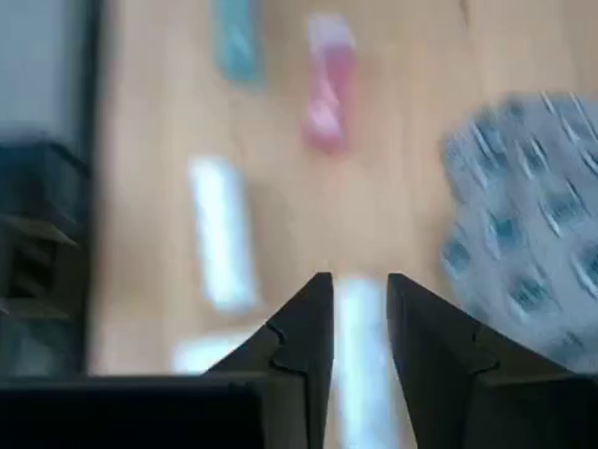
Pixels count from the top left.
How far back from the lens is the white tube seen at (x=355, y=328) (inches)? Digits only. 7.9
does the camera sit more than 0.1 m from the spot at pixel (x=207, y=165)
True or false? True.
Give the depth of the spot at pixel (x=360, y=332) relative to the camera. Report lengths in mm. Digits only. 200
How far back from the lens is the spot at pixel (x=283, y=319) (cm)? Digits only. 7.7
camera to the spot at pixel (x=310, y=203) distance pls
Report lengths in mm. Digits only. 220
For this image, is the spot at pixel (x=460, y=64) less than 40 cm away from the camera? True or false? True.
